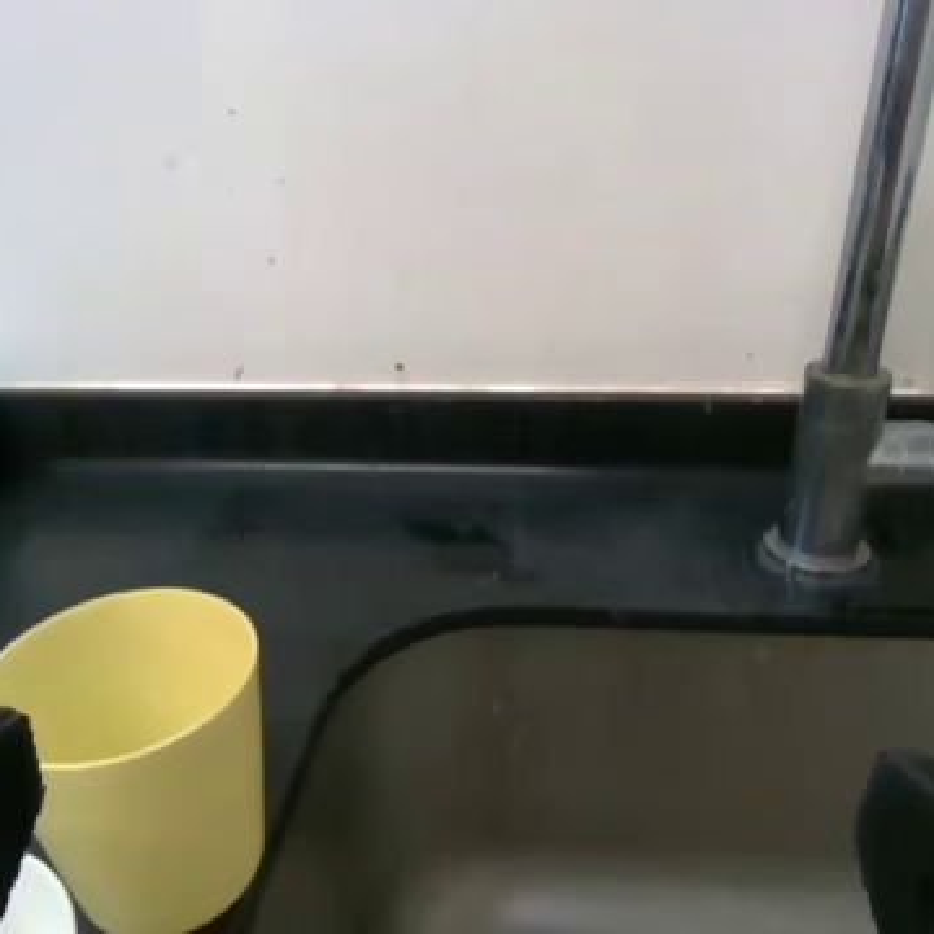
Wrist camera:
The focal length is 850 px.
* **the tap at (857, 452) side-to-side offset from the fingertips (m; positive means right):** +0.18
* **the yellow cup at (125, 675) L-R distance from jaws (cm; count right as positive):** -12
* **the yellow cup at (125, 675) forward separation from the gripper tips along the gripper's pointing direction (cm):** 12
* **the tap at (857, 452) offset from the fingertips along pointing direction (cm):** 29
